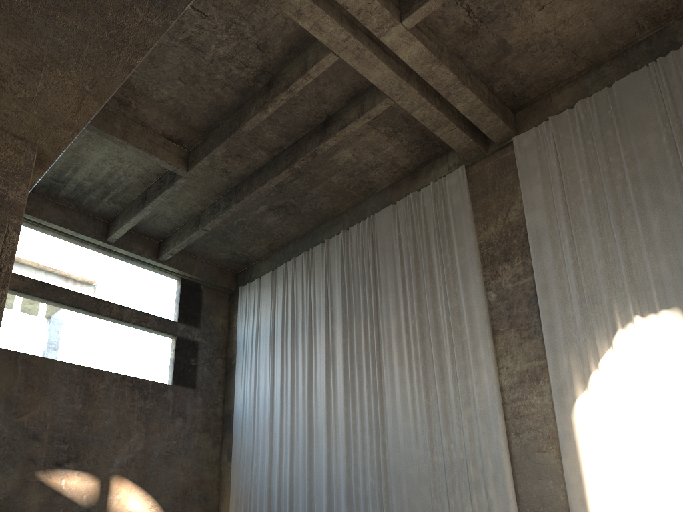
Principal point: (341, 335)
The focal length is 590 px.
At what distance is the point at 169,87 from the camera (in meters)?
10.8

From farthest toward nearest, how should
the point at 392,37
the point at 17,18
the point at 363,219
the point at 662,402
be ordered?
the point at 363,219
the point at 392,37
the point at 662,402
the point at 17,18

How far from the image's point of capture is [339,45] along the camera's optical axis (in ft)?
30.7

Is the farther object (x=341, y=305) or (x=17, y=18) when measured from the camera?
(x=341, y=305)

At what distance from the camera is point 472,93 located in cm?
1039

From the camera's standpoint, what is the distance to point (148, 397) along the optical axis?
1465 centimetres

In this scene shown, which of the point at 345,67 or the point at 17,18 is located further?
the point at 345,67

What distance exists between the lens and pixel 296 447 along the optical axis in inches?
528

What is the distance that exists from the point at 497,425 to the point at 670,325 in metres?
3.08

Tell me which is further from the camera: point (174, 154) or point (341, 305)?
point (341, 305)

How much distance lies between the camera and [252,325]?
15.9m

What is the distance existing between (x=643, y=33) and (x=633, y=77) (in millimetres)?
833

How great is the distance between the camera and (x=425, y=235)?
40.2 ft

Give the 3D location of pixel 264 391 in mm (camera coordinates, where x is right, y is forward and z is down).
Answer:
(-1947, 14813, 1427)

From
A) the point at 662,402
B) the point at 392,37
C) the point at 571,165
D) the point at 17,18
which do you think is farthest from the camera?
the point at 571,165

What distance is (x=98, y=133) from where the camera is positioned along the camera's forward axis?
36.4 ft

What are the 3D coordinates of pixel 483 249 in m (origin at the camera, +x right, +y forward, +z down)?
(2.75, 11.33, -1.67)

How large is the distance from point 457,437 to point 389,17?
274 inches

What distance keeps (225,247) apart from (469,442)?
9095 mm

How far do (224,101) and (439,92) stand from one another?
4.03 metres

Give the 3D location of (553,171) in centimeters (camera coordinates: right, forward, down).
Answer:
(378, 1046, -293)

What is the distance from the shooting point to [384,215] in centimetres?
1332

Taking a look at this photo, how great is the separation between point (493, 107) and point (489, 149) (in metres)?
1.07
